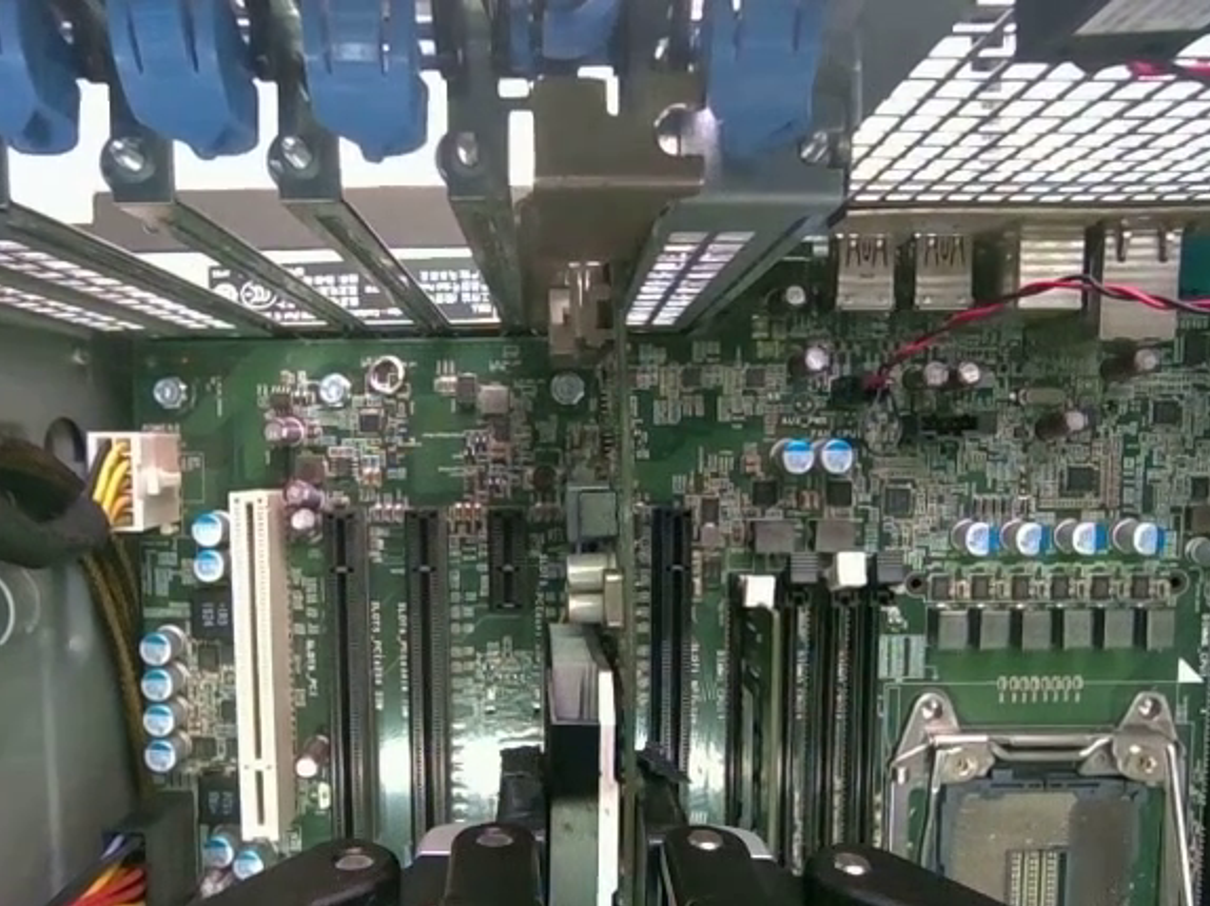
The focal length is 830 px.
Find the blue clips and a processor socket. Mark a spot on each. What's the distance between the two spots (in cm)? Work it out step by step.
Blue clips: at (372, 76), depth ≈ 8.5 cm
Processor socket: at (1025, 835), depth ≈ 21.2 cm
Difference in the image plane ≈ 19.1 cm
Depth difference = 21.2 − 8.5 = 12.7 cm
Straight-line distance = √(difference in the image plane² + depth difference²) = √(19.1² + 12.7²) = 22.9 cm
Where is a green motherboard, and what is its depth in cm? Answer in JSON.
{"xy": [821, 546], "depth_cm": 20.8}
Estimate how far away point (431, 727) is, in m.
0.21
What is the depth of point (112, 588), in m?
0.21
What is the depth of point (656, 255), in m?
0.13
